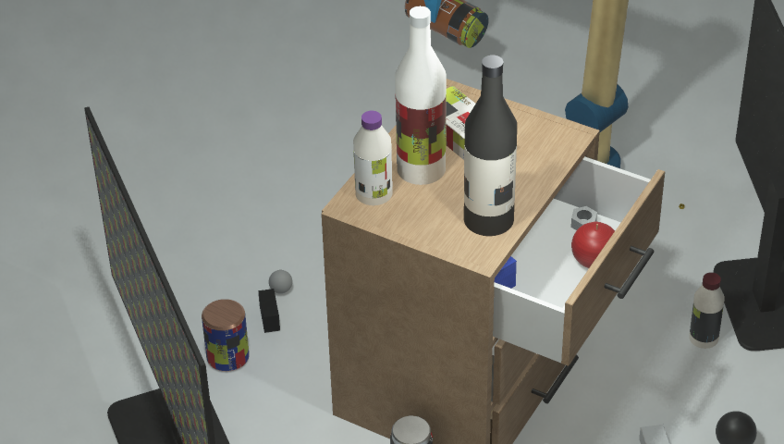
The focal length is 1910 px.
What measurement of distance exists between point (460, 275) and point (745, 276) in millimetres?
803

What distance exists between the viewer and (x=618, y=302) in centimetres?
340.1

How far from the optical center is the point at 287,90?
151.74 inches

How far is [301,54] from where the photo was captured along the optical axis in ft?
12.925

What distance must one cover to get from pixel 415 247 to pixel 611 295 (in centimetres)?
32.9

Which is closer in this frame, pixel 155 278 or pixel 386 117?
pixel 155 278

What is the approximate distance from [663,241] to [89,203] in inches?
42.44

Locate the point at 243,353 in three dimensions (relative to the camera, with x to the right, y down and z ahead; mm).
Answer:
(-255, 226, 3282)

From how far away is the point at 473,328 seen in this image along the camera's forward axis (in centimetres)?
288.9

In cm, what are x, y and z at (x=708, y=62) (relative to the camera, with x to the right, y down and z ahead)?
(64.5, -32.5, 389.7)

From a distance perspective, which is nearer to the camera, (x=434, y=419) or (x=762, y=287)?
(x=434, y=419)

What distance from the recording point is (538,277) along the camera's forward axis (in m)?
3.003

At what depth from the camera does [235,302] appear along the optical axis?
3260 mm

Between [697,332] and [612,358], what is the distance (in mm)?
153

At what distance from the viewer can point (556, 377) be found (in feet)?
10.638

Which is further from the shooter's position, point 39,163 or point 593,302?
point 39,163

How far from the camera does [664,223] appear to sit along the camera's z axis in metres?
3.548

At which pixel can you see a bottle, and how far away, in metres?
(421, 106), 2.843 metres
